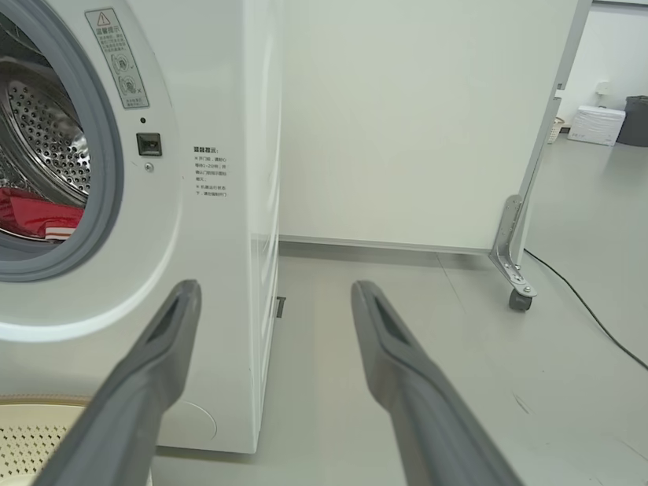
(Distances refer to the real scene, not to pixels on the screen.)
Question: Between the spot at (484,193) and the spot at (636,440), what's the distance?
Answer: Best guess: 0.582 metres.

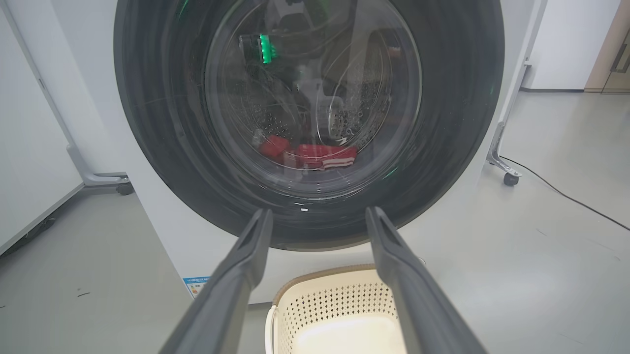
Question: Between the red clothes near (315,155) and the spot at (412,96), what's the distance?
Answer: Best guess: 0.176 metres.

